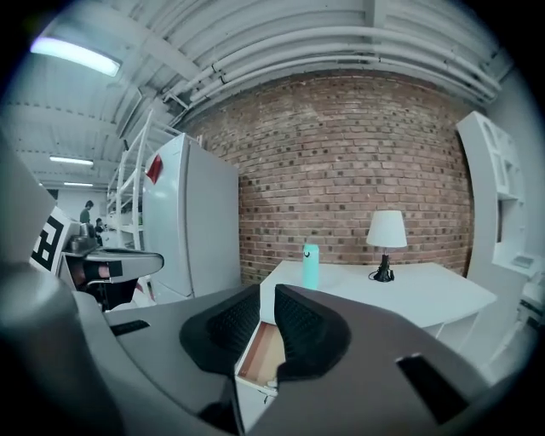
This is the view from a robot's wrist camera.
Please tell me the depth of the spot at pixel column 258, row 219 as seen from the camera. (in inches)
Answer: 40.6 in
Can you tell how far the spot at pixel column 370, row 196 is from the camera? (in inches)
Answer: 29.5 in
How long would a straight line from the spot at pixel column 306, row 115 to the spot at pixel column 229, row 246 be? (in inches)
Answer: 47.2 in
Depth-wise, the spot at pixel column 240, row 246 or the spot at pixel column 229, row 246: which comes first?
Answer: the spot at pixel column 229, row 246
